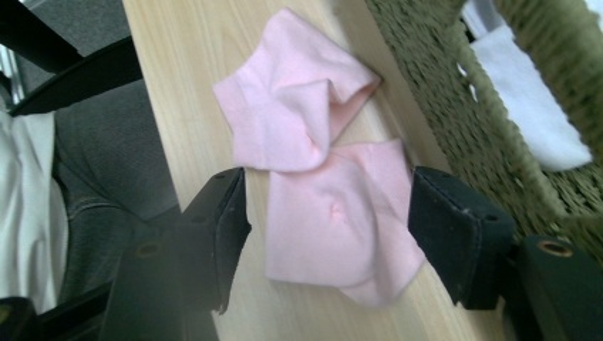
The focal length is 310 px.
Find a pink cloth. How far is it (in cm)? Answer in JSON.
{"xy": [342, 245], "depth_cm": 19.0}
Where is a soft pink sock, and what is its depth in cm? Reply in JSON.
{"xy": [293, 95], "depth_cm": 20.8}
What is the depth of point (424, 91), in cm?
17.2
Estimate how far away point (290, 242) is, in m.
0.195
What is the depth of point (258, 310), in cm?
19.6
